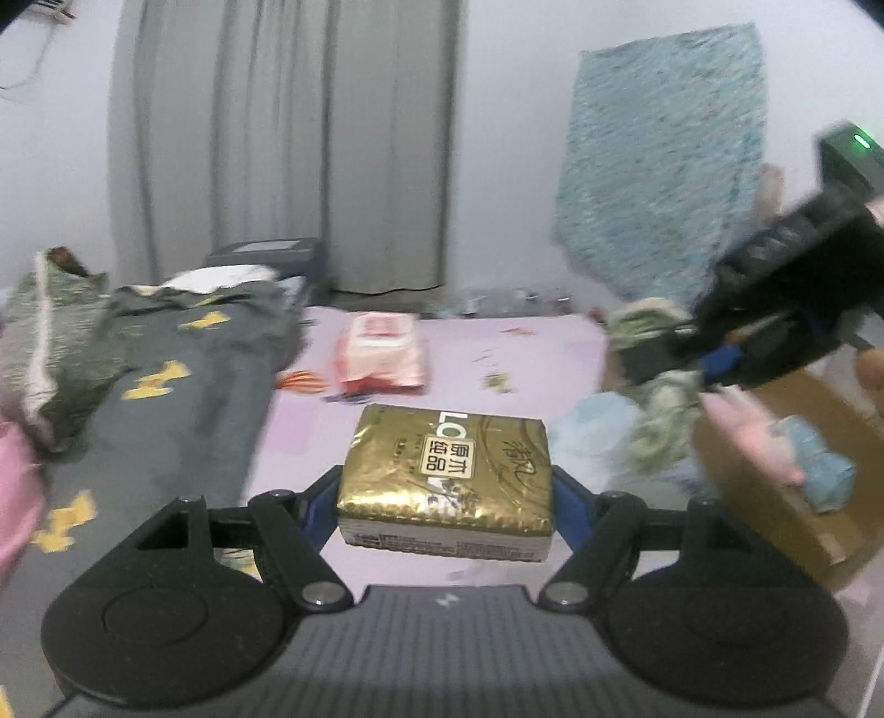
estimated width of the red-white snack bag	4.6 inches
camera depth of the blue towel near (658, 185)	52.6 inches
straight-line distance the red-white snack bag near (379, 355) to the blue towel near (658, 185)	55.4 inches
